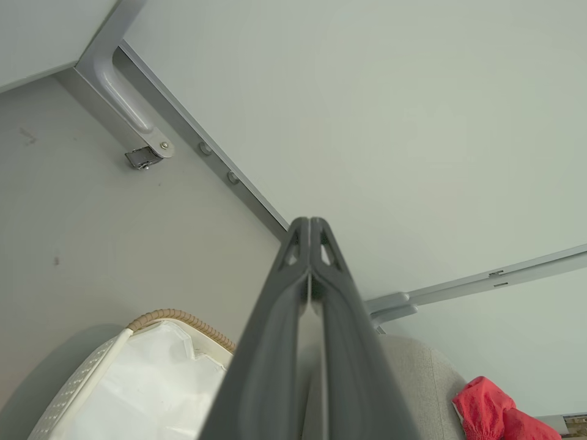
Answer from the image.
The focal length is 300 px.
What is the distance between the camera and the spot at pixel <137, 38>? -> 0.566 m
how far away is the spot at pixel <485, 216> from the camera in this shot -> 0.674 m
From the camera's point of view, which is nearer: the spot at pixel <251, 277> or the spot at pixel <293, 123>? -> the spot at pixel <293, 123>
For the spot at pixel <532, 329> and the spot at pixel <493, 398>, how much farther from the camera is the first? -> 0.373 m
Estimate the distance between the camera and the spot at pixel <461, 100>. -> 0.520 m
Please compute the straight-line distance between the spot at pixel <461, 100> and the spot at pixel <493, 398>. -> 0.549 m
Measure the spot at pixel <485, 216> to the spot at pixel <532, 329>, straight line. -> 0.516 m
